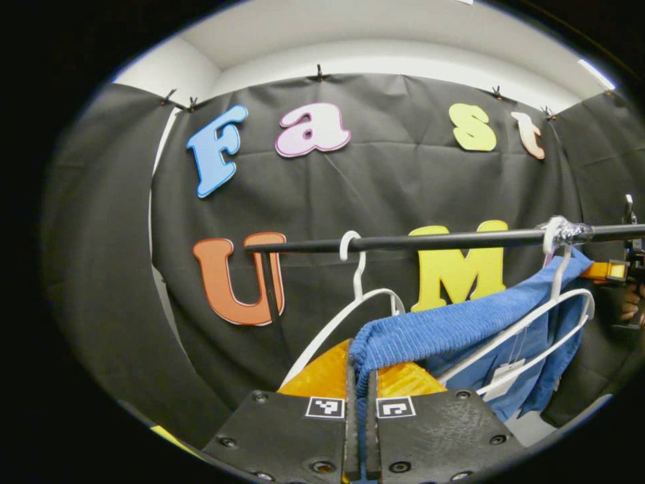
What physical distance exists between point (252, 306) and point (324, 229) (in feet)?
0.99

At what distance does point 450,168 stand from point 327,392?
638mm

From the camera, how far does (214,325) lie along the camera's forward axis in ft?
1.80

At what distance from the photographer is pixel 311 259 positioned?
1.739 ft

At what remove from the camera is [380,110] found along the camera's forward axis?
51.4 centimetres

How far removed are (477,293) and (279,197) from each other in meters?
0.64

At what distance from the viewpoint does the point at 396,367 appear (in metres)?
0.09

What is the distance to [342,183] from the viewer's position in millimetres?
525

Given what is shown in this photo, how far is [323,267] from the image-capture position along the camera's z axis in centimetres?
52.8

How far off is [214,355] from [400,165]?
873 mm

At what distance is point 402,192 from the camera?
0.51m

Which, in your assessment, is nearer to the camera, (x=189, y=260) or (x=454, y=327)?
(x=454, y=327)

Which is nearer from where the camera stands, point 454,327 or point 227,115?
point 454,327

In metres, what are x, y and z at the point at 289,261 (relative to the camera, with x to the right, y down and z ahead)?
(-0.085, 0.054, 0.535)

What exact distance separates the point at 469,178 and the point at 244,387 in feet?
3.54

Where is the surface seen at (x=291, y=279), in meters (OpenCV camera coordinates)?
(-0.080, 0.106, 0.536)

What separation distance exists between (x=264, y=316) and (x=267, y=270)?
10.77 inches

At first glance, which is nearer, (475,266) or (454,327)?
(454,327)

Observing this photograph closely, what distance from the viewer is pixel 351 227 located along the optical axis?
1.717 feet

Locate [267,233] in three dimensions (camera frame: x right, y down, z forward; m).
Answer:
(-0.142, -0.024, 0.540)

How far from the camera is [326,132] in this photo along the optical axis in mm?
522
